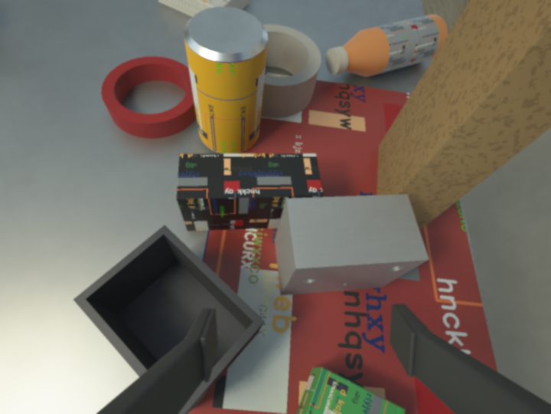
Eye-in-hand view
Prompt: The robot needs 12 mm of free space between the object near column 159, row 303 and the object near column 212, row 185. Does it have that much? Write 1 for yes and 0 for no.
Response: 1

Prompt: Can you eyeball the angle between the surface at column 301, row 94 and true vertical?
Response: 0 degrees

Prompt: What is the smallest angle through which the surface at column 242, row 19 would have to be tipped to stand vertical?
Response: 90 degrees

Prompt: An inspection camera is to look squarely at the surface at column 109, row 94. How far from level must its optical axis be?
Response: 90 degrees

